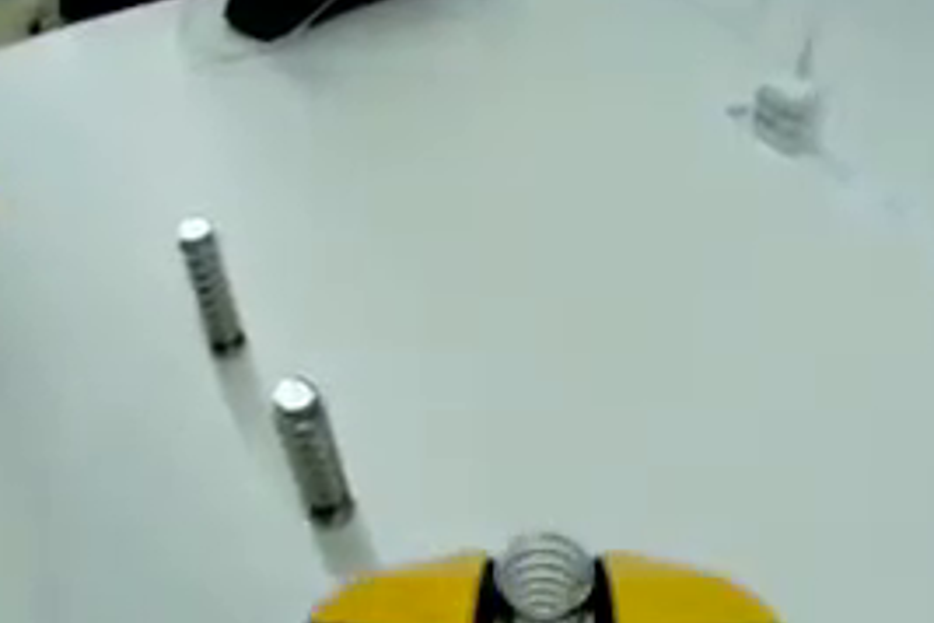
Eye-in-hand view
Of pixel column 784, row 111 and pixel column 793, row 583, pixel column 793, row 583 is lower.
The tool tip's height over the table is 85 mm.
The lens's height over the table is 206 mm.
